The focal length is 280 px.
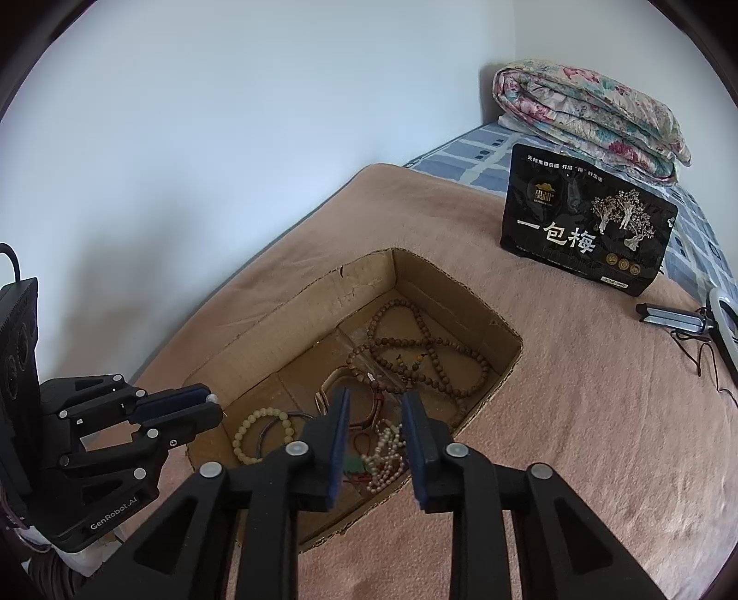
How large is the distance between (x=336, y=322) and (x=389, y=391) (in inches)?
3.76

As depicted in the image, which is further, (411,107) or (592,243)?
(411,107)

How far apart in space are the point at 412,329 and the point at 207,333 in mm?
254

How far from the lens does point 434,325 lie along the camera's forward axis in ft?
0.930

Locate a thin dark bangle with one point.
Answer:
(277, 429)

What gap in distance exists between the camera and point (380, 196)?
0.457 meters

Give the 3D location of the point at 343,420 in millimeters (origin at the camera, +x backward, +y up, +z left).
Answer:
(-99, -36, 10)

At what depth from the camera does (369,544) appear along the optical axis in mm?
175

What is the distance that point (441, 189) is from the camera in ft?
1.470

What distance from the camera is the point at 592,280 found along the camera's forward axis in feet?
0.981

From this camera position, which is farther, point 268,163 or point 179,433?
point 268,163

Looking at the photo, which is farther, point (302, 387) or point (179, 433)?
point (302, 387)

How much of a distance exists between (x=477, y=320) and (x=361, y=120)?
17.17 inches

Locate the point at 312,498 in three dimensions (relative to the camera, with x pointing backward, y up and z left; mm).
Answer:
(-66, -49, 16)

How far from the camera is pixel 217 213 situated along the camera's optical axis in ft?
1.083

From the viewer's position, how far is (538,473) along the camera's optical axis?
63 mm

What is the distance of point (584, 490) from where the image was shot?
0.536 ft

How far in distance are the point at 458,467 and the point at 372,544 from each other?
0.565 ft
